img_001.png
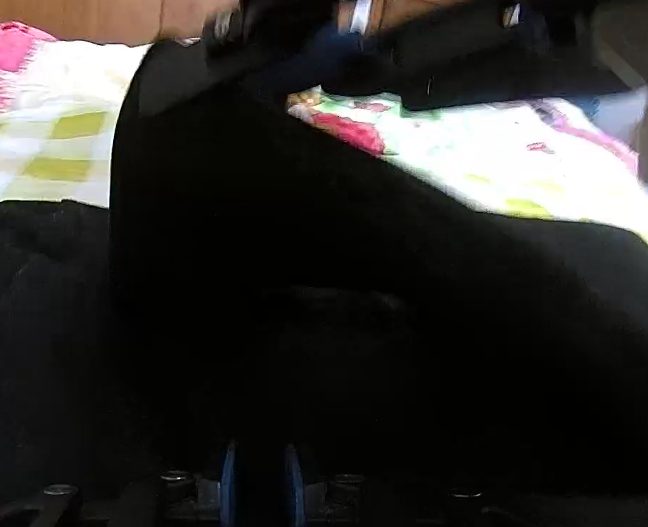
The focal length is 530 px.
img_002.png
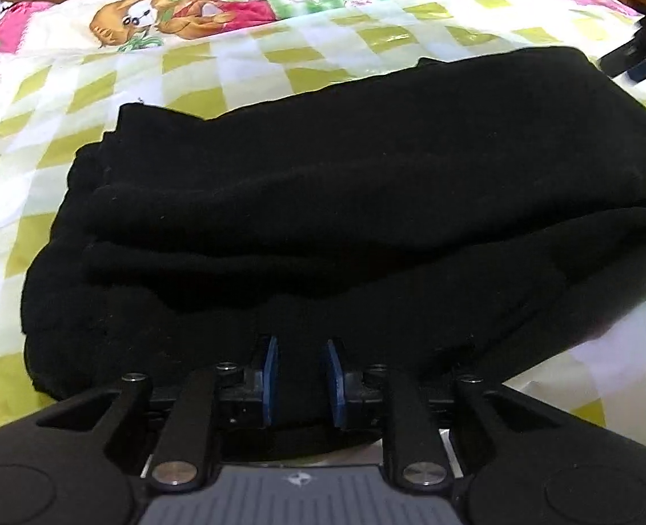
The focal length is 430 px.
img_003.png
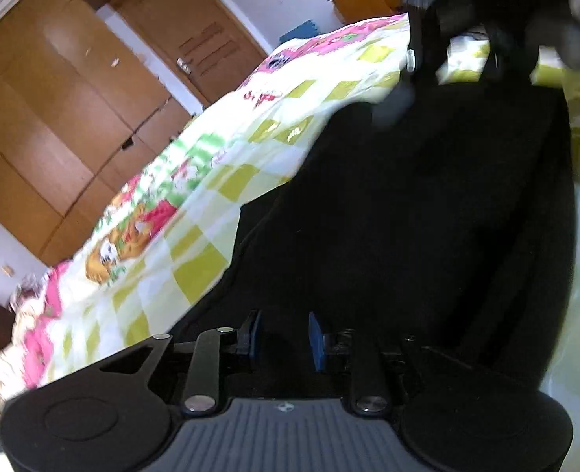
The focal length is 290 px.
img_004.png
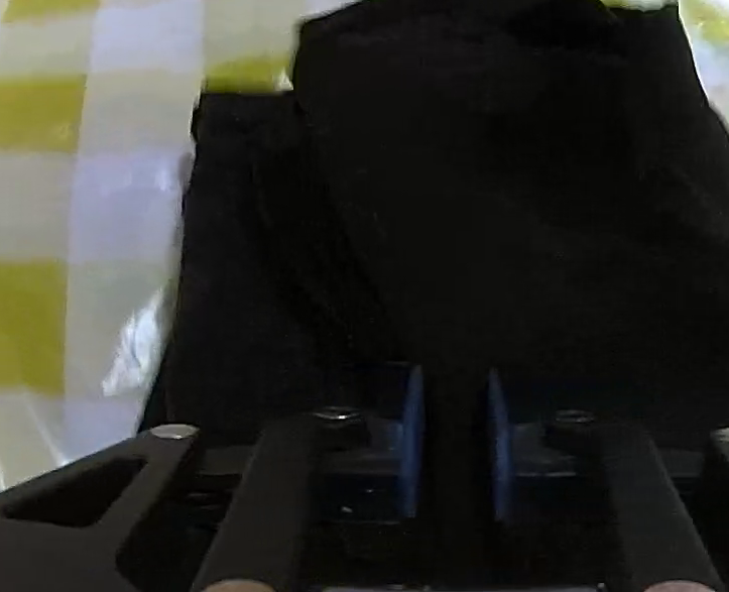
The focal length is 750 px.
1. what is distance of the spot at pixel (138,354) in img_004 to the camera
From the lens, the spot at pixel (138,354) in img_004 is about 23.3cm away.
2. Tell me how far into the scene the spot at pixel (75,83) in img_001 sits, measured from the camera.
From the look of it, the spot at pixel (75,83) in img_001 is 70.8cm from the camera.
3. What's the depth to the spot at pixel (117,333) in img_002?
The depth of the spot at pixel (117,333) in img_002 is 14.1cm.
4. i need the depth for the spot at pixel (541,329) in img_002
The distance between the camera and the spot at pixel (541,329) in img_002 comes out to 14.9cm.
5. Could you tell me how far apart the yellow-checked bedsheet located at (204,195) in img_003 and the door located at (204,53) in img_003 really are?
The vector from the yellow-checked bedsheet located at (204,195) in img_003 to the door located at (204,53) in img_003 has a length of 259.1cm.
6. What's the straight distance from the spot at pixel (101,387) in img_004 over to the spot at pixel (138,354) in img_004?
The direct distance between the spot at pixel (101,387) in img_004 and the spot at pixel (138,354) in img_004 works out to 1.7cm.
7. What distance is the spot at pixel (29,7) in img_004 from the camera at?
The estimated depth of the spot at pixel (29,7) in img_004 from the camera is 34.9cm.
